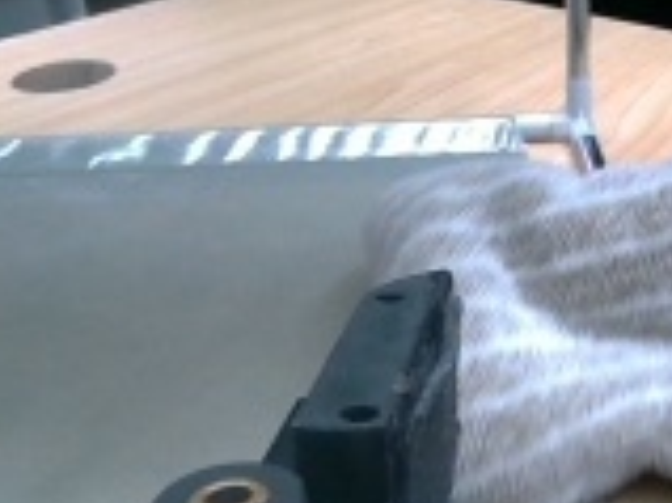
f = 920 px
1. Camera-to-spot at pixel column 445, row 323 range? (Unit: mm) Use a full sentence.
From the viewpoint of this photo, the spot at pixel column 445, row 323 is 99 millimeters away.
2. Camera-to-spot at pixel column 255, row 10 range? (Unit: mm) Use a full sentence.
From the viewpoint of this photo, the spot at pixel column 255, row 10 is 608 millimeters away.
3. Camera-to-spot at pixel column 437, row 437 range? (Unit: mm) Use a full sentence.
From the viewpoint of this photo, the spot at pixel column 437, row 437 is 90 millimeters away.
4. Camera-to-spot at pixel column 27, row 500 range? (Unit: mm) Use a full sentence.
From the viewpoint of this photo, the spot at pixel column 27, row 500 is 240 millimeters away.
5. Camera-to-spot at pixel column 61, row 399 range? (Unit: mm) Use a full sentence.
From the viewpoint of this photo, the spot at pixel column 61, row 399 is 275 millimeters away.
